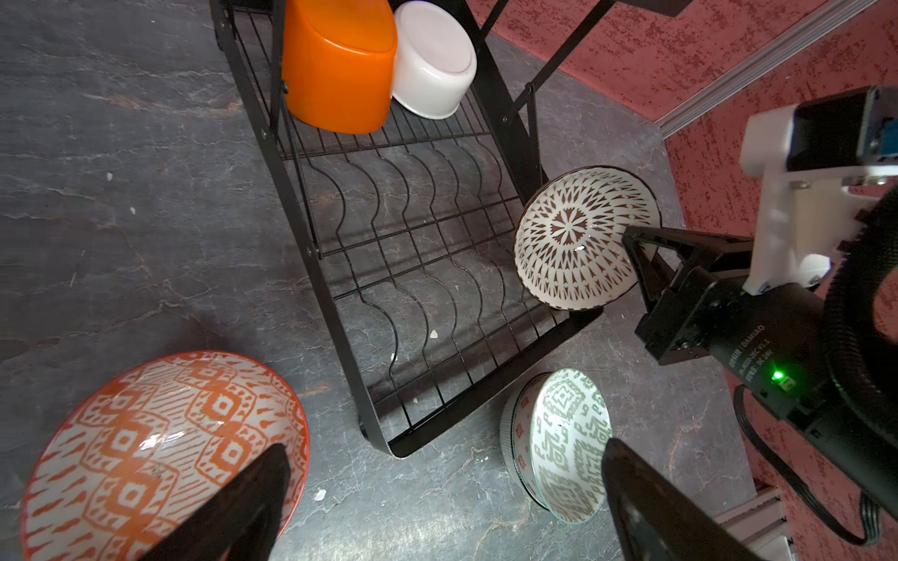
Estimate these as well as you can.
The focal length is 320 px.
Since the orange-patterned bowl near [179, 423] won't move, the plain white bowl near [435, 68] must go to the left in the image to meet it.
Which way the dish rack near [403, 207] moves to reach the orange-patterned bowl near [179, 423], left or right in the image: left.
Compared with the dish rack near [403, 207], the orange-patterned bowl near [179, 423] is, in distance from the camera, closer.
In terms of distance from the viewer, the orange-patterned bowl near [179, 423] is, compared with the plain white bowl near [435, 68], closer.
